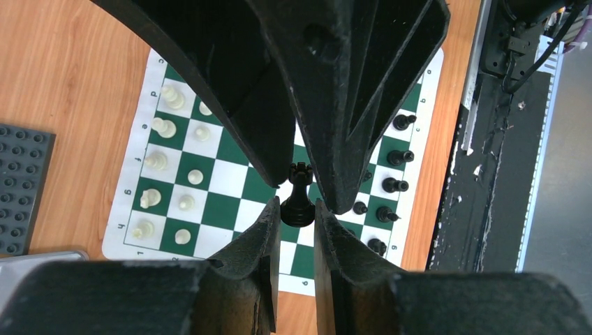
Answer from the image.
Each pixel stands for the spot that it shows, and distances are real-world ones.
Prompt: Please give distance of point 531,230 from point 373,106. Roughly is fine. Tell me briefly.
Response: roughly 0.42 metres

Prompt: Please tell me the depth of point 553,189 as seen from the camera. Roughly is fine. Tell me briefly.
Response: The depth is 0.40 metres.

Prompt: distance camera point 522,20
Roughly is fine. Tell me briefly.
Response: It's about 0.38 metres away.

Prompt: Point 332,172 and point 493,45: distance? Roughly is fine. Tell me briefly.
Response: Estimated: 0.41 metres.

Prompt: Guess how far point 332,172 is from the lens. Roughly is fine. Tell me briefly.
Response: 0.10 metres.

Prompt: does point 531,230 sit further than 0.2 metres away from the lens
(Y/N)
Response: Y.

